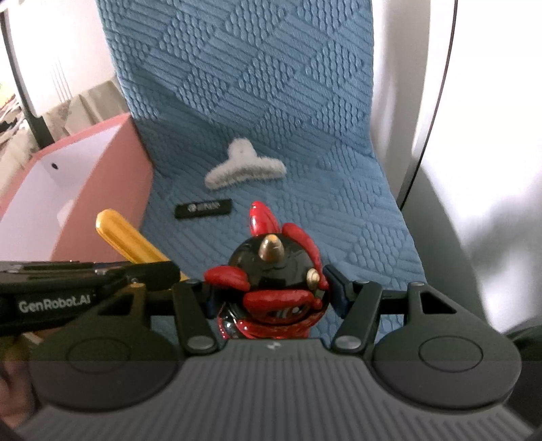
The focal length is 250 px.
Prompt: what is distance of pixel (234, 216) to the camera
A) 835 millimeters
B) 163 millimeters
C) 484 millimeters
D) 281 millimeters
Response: D

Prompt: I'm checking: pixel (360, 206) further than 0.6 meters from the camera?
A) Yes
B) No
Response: B

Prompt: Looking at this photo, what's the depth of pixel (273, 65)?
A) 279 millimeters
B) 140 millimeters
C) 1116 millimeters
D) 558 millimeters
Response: A

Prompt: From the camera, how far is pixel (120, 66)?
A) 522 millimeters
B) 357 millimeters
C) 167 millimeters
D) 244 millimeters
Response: D

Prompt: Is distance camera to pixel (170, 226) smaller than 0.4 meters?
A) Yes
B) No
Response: A

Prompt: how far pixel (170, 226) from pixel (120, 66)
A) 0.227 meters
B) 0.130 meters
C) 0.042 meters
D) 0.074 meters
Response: A

